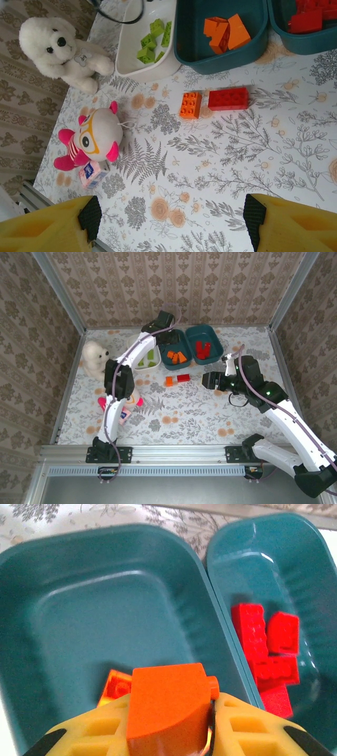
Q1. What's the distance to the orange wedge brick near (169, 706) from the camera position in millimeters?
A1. 70

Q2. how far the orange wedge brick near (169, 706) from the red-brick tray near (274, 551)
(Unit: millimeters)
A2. 275

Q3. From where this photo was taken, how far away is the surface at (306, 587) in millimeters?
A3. 263

